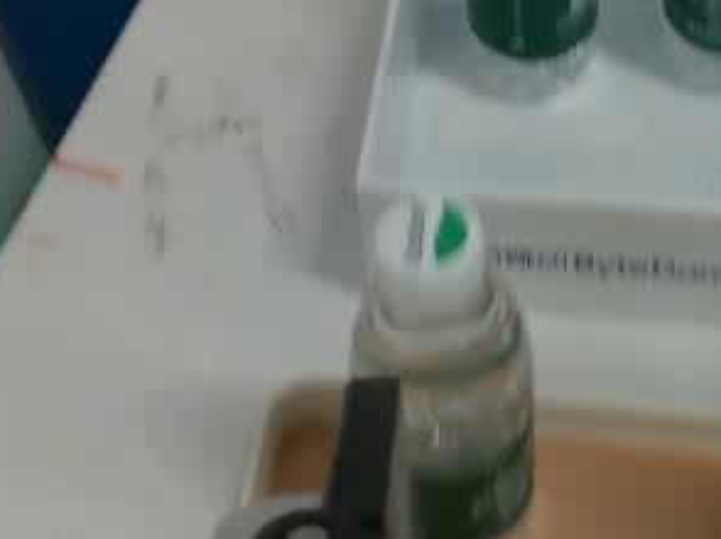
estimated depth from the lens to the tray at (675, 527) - 0.57 m.
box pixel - (614, 258)
